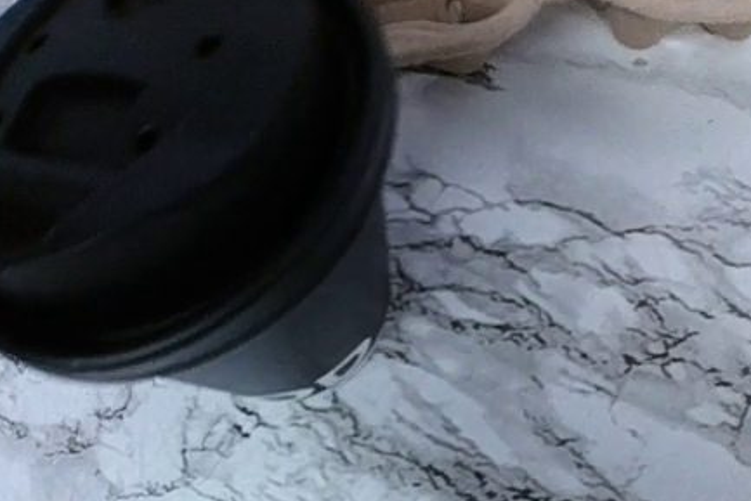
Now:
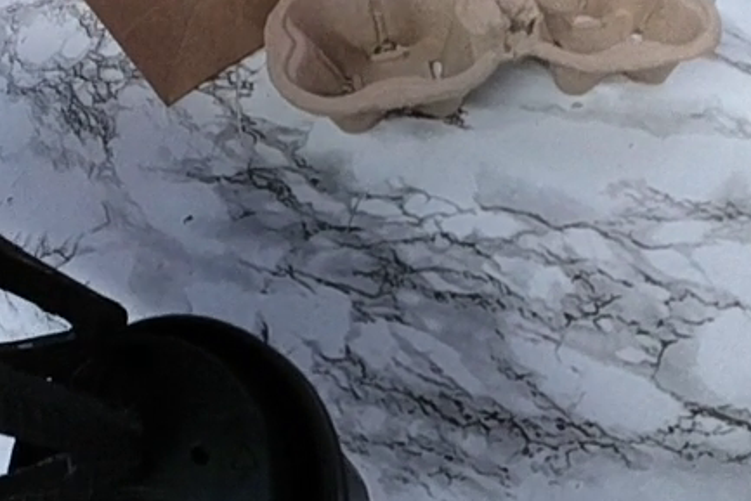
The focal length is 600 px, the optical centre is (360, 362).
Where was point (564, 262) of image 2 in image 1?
[625, 282]
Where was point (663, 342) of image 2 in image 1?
[748, 397]
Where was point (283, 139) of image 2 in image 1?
hidden
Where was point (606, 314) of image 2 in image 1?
[677, 357]
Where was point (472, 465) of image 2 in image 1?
out of view
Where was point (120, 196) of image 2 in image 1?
hidden
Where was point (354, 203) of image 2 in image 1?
hidden
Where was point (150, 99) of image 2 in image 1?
hidden
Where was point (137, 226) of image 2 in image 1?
hidden
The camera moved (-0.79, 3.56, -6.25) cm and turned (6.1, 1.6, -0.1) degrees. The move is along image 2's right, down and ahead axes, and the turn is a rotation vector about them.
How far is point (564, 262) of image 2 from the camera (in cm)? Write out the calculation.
Match in image 1: (625, 282)
Lens distortion: too large to triangulate
Estimated depth ≈ 23.9 cm
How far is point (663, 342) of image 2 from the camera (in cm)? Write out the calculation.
Match in image 1: (748, 397)
Lens distortion: too large to triangulate
Estimated depth ≈ 22.0 cm
